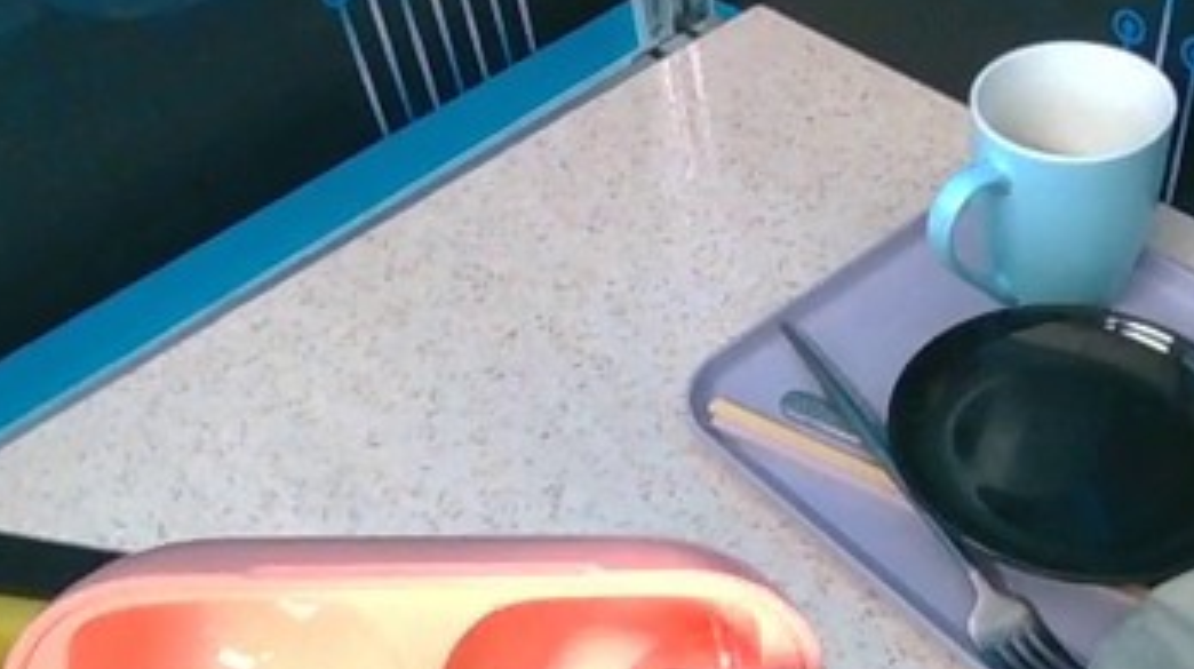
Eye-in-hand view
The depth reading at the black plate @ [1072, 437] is 54.7 centimeters.
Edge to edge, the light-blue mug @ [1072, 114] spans 8.3 centimeters.
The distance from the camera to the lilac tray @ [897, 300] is 62.6 centimeters.
